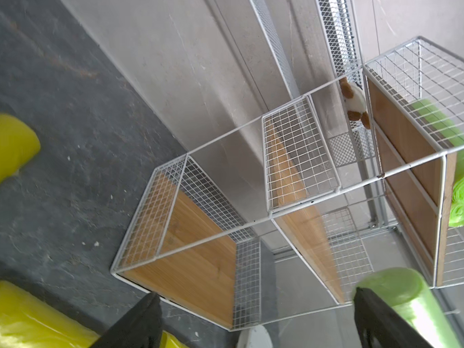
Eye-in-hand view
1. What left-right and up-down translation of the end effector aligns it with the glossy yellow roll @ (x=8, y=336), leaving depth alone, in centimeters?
It needs 19.6 cm left and 9.6 cm down.
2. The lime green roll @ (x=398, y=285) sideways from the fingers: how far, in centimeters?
Probably 7.8 cm right.
